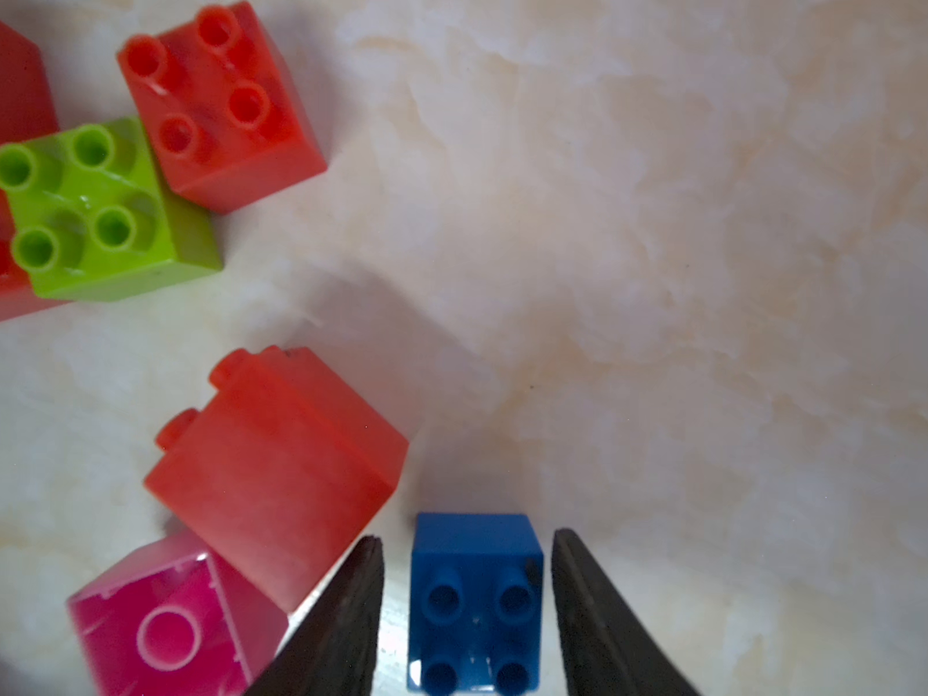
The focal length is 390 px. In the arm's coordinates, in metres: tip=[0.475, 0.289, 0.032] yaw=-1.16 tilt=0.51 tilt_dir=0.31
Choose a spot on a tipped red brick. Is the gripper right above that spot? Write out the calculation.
Tipped red brick: at (281, 470)
Going straight down, the gripper lands at: (469, 557)
Error right in the picture ≈ -0.039 m
Error up in the picture ≈ 0.025 m
Picture right, in the arm's axes = (cos(yaw), sin(yaw)) = (cos(-1.16), sin(-1.16)) = (0.399, -0.917)
Picture up, in the arm's axes = (-sin(yaw), cos(yaw)) = (0.917, 0.399)
Move = error right · picture right + error up · picture up = -0.039 · (0.399, -0.917) + 0.025 · (0.917, 0.399) = (0.007, 0.046) m
New position = tip + move = (0.475, 0.289) + (0.007, 0.046) = (0.482, 0.335) m
Distance to move = √(0.007² + 0.046²) = 0.047 m
Lined up (within 0.02 m)? 0.047 ≥ 0.02, so no
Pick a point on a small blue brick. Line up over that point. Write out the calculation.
Small blue brick: at (476, 598)
Going straight down, the gripper lands at: (469, 557)
Error right in the picture ≈ 0.002 m
Error up in the picture ≈ -0.005 m
Picture right, in the arm's axes = (cos(yaw), sin(yaw)) = (cos(-1.16), sin(-1.16)) = (0.399, -0.917)
Picture up, in the arm's axes = (-sin(yaw), cos(yaw)) = (0.917, 0.399)
Move = error right · picture right + error up · picture up = 0.002 · (0.399, -0.917) + (-0.005) · (0.917, 0.399) = (-0.004, -0.004) m
New position = tip + move = (0.475, 0.289) + (-0.004, -0.004) = (0.471, 0.285) m
Distance to move = √((-0.004)² + (-0.004)²) = 0.006 m
Lined up before the move (within 0.02 m)? 0.006 < 0.02, so yes
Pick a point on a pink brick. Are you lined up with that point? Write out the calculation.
Pink brick: at (166, 626)
Going straight down, the gripper lands at: (469, 557)
Error right in the picture ≈ -0.070 m
Error up in the picture ≈ -0.012 m
Picture right, in the arm's axes = (cos(yaw), sin(yaw)) = (cos(-1.16), sin(-1.16)) = (0.399, -0.917)
Picture up, in the arm's axes = (-sin(yaw), cos(yaw)) = (0.917, 0.399)
Move = error right · picture right + error up · picture up = -0.070 · (0.399, -0.917) + (-0.012) · (0.917, 0.399) = (-0.039, 0.059) m
New position = tip + move = (0.475, 0.289) + (-0.039, 0.059) = (0.436, 0.348) m
Distance to move = √((-0.039)² + 0.059²) = 0.071 m
Lined up (within 0.02 m)? 0.071 ≥ 0.02, so no
